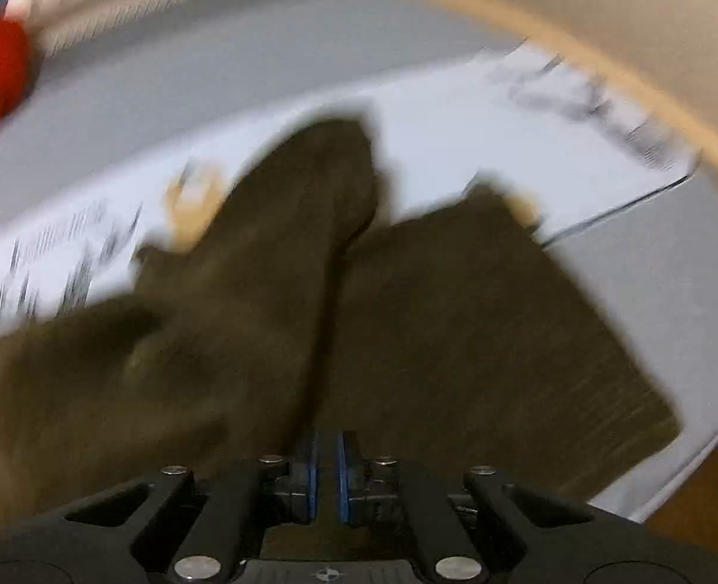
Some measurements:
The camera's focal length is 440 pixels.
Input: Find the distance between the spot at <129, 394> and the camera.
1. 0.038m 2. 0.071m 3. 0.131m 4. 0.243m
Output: 4
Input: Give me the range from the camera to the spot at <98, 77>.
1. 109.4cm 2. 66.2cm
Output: 2
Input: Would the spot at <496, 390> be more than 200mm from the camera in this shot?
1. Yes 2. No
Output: 1
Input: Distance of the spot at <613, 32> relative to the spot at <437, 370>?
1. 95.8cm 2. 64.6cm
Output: 1
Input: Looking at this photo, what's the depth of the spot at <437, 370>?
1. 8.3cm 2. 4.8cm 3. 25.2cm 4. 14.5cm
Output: 3
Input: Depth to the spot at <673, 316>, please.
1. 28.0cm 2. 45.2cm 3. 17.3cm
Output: 1
